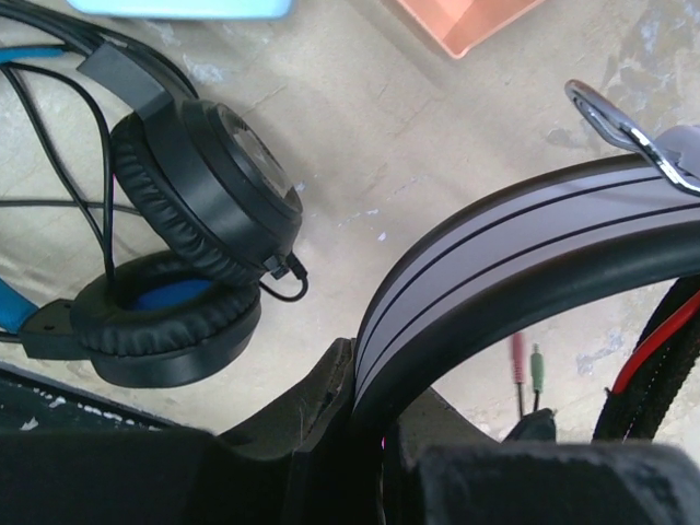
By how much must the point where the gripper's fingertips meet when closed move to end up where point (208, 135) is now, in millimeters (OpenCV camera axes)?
(-71, -84, 74)

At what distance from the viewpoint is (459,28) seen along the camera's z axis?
27.4 cm

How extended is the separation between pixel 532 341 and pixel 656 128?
21.1cm

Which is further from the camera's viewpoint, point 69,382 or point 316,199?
point 69,382

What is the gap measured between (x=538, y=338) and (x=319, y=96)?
0.973ft

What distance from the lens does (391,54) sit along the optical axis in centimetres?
29.1

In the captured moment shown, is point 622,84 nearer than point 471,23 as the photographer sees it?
No

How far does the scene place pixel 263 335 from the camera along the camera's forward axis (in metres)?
0.377

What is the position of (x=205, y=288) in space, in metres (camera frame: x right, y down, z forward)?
(-0.081, 0.015, 0.276)

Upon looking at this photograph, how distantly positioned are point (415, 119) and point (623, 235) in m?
0.258

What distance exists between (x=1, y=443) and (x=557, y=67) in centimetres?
35.3

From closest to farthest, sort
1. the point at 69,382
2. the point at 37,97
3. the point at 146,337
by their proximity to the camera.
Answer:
the point at 146,337 → the point at 37,97 → the point at 69,382

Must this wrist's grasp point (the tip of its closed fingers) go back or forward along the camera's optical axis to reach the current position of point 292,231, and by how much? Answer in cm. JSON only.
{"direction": "forward", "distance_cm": 10.8}

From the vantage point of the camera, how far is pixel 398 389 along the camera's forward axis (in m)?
0.080

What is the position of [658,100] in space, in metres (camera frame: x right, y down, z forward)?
(0.234, -0.123, 0.332)

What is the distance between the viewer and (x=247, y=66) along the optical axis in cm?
28.3

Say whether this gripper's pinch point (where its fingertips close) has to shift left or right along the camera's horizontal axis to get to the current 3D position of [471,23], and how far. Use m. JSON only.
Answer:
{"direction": "right", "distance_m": 0.062}

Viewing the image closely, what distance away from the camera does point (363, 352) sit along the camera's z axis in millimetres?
100

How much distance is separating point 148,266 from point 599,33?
33.2cm

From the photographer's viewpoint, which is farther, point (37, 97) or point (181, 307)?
point (37, 97)

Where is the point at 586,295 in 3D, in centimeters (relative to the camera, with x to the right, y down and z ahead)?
(3.7, 0.5, 7.0)

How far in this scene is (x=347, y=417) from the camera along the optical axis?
8.6 centimetres

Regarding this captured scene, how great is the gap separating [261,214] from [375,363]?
0.153 metres

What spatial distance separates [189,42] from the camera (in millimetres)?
273

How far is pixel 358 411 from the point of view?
8.6cm

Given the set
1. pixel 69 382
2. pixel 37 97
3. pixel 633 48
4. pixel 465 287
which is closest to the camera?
pixel 465 287

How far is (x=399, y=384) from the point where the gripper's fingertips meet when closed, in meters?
0.068
